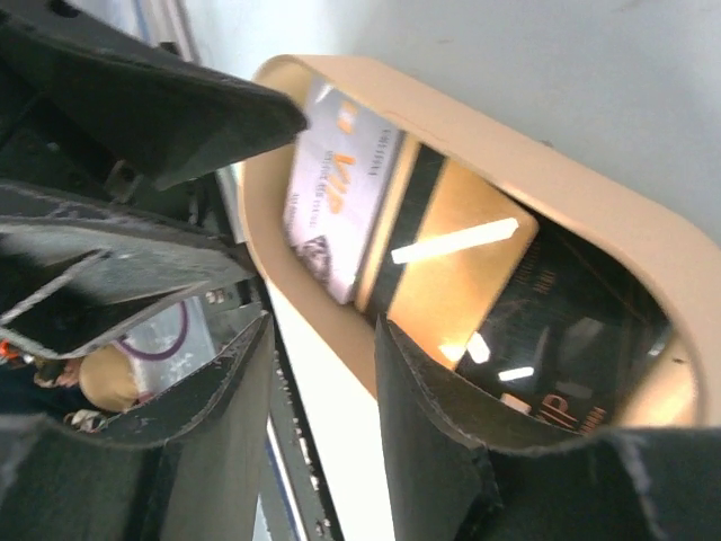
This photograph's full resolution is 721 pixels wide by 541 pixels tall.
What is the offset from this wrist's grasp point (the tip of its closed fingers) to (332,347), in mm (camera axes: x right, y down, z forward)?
(0, 14, 48)

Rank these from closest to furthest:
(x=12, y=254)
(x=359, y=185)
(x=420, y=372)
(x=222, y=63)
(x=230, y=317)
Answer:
(x=420, y=372) < (x=12, y=254) < (x=359, y=185) < (x=222, y=63) < (x=230, y=317)

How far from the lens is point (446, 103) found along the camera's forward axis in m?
0.158

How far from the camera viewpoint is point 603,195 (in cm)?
12.2

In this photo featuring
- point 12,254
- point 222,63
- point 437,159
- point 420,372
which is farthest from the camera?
point 222,63

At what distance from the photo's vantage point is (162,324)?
551 millimetres

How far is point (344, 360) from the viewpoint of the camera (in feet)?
0.633

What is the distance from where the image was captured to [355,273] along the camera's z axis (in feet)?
0.655

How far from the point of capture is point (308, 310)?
212 millimetres

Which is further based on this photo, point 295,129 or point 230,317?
point 230,317

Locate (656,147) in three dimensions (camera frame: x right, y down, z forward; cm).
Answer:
(7.7, -3.2, 13.1)

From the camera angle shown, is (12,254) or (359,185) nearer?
(12,254)

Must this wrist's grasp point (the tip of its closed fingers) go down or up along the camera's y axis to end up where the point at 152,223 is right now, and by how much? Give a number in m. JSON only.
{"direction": "up", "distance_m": 0.028}

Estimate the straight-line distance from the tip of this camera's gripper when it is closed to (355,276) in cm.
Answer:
5.4

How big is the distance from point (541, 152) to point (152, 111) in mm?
116

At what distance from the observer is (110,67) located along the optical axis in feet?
0.440

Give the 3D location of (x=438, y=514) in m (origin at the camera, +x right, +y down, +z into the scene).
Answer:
(0.011, 0.034, 0.068)

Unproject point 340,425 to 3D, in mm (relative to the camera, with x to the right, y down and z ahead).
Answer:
(-13, 95, 299)

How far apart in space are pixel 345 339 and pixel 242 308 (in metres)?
0.178

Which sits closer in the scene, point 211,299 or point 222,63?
point 222,63

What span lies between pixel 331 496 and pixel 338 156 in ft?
0.810

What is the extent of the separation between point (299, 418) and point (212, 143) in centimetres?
23.7

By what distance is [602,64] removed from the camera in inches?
5.33

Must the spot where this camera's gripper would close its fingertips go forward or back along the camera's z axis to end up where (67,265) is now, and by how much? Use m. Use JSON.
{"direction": "back", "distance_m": 0.028}

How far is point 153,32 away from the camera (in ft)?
1.200

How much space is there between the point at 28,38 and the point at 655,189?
0.178 meters
